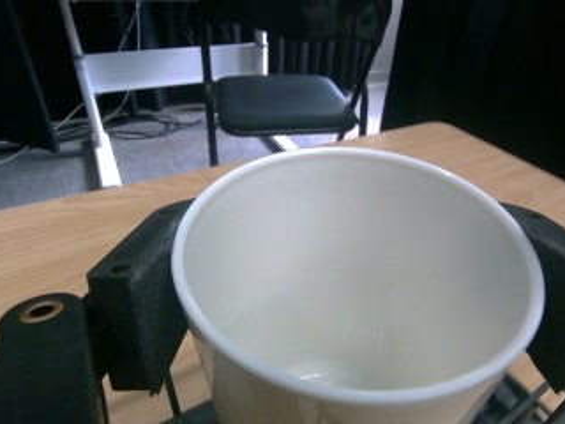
In camera coordinates, the surface at 436,73 has a depth of 1.2 m.
Measured from the camera, the surface at 380,83 sits behind the surface at 156,23 by 0.7 m.
Comparing the surface at 421,64 and the surface at 138,211, the smaller distance from the camera belongs to the surface at 138,211.
In the comparison between the surface at 364,347 and the surface at 75,306, the closer to the camera is the surface at 75,306.
The distance of the surface at 156,23 from the surface at 364,347 is about 1.9 m.
